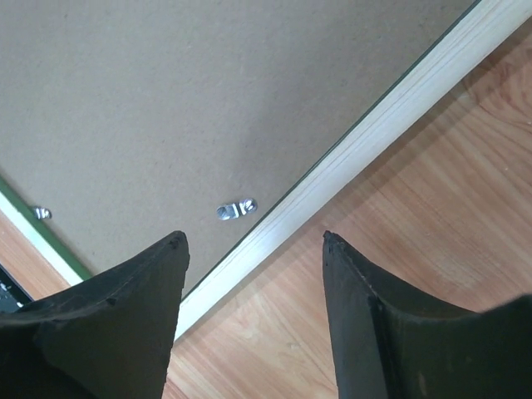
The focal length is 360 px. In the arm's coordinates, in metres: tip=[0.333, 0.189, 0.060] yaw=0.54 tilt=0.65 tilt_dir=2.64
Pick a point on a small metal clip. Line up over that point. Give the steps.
Small metal clip: pixel (236, 208)
Spot straight below the gripper: (279, 211)
Gap right in the picture ~ -0.027 m
Gap up in the picture ~ -0.004 m
Picture right, in the arm's axes = (cos(yaw), sin(yaw)) = (cos(0.54), sin(0.54)) = (0.858, 0.514)
Picture up, in the arm's axes = (-sin(yaw), cos(yaw)) = (-0.514, 0.858)
Move = gap right * picture right + gap up * picture up = -0.027 * (0.858, 0.514) + (-0.004) * (-0.514, 0.858) = (-0.021, -0.017) m
New position = tip + move = (0.333, 0.189) + (-0.021, -0.017) = (0.312, 0.172) m
Distance to move = sqrt((-0.021)**2 + (-0.017)**2) = 0.027 m
Already lined up (within 0.02 m)? 0.027 >= 0.02, so no
